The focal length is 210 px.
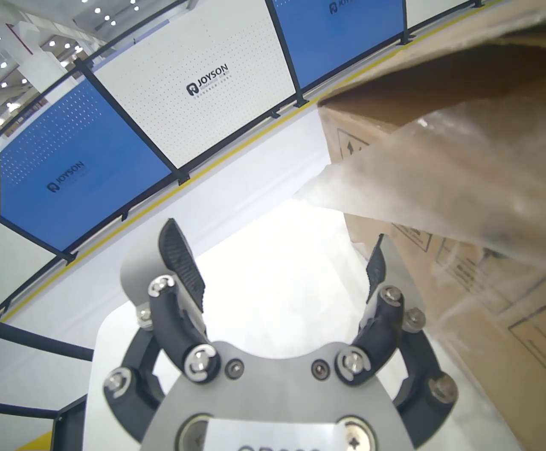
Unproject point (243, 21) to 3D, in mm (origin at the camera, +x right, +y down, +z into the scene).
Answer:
(-303, -1729, 1628)

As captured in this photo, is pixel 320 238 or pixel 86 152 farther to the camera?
pixel 86 152

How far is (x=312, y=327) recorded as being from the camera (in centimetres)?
20.4

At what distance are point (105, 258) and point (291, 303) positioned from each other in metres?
2.183

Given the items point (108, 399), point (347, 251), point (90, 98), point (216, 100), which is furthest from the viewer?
point (216, 100)

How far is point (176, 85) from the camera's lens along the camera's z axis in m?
1.675

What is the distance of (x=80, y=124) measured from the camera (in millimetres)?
1498

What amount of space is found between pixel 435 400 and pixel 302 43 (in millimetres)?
2608

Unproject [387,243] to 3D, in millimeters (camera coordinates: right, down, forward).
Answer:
(59, 9, 110)

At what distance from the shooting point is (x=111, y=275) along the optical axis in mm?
1550

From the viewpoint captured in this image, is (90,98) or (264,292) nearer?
(264,292)

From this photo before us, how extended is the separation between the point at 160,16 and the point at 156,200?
4.995ft

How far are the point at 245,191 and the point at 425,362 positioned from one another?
158.9cm

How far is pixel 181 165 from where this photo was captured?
204.3cm

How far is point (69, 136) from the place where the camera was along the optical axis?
4.937 feet

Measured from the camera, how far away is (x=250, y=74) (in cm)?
188.5

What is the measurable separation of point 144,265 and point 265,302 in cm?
17.5

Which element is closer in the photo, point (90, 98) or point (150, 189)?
point (90, 98)

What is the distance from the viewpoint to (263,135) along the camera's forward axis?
2.080 m

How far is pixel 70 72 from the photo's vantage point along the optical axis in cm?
132.3

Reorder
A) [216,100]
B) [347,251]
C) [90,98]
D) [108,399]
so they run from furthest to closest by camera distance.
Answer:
[216,100]
[90,98]
[347,251]
[108,399]

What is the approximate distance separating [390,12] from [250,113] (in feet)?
6.248

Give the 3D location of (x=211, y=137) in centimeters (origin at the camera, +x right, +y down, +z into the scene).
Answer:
(-68.0, -89.5, 204.4)
